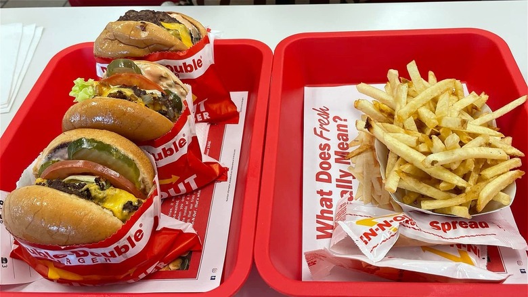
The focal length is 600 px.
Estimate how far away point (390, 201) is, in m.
0.447
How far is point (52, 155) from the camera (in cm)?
42.5
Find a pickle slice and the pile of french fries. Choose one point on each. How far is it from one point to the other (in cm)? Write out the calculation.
Pickle slice: pixel (104, 157), depth ≈ 41.2 cm
Pile of french fries: pixel (435, 145), depth ≈ 40.8 cm
Difference across the image ≈ 22.7 cm
Depth difference = 41.2 - 40.8 = 0.4 cm
Distance = √(difference across the image² + depth difference²) = √(22.7² + 0.4²) = 22.7 cm
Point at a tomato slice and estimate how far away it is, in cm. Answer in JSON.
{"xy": [89, 169], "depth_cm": 40.4}
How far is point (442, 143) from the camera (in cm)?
41.3
